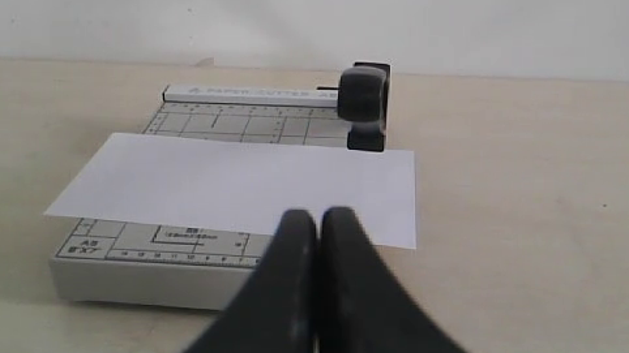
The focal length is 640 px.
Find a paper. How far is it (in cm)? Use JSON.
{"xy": [150, 180], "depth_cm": 45.9}
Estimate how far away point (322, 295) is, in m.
0.099
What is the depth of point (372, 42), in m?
0.684
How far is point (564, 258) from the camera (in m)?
0.436
